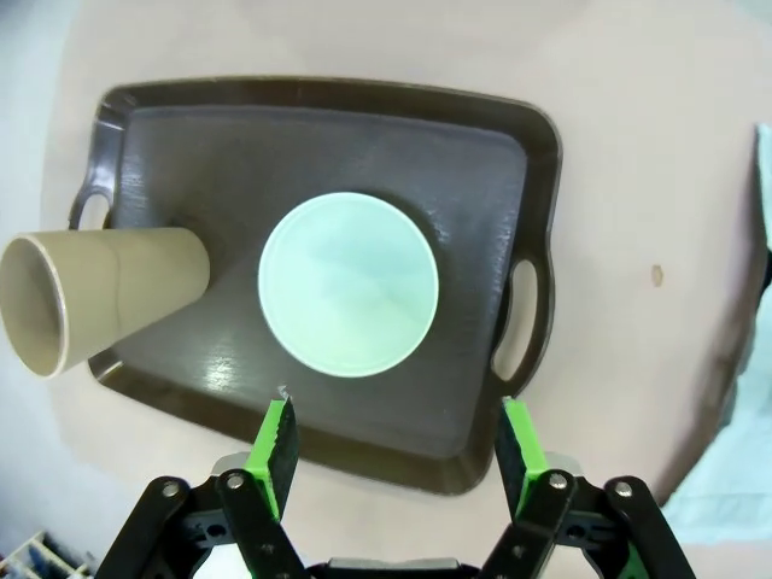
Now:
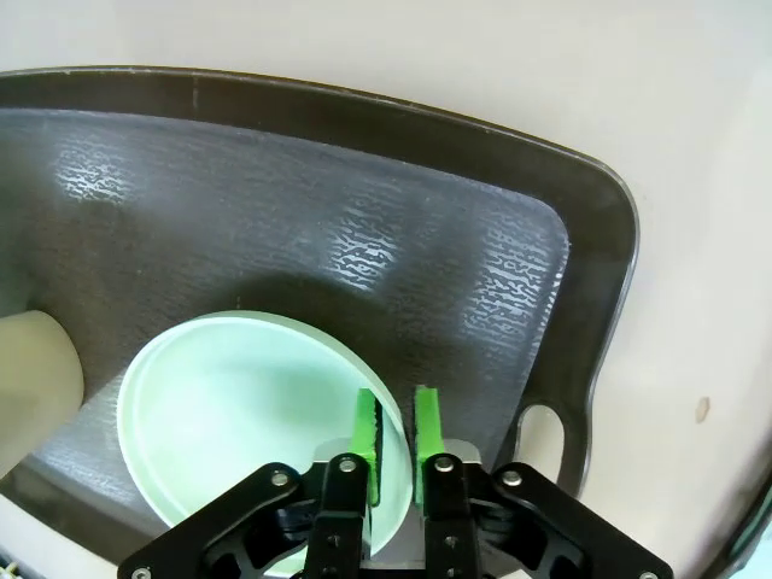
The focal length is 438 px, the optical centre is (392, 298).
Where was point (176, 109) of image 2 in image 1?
[286, 100]
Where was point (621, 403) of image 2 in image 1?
[585, 267]
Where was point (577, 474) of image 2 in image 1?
[546, 299]
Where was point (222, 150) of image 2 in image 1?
[316, 122]
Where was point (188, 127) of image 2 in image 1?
[294, 111]
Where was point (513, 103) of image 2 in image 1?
[482, 80]
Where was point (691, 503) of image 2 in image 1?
[670, 364]
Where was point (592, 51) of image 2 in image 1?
[530, 42]
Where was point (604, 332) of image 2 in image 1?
[548, 202]
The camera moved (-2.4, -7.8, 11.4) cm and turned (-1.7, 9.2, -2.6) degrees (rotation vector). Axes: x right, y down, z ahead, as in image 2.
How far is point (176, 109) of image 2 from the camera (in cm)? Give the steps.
In image 1: (286, 100)
Lens distortion: too large to triangulate
Depth ≈ 16.1 cm
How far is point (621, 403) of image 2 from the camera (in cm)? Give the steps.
In image 1: (585, 267)
Lens distortion: too large to triangulate
Depth ≈ 19.3 cm
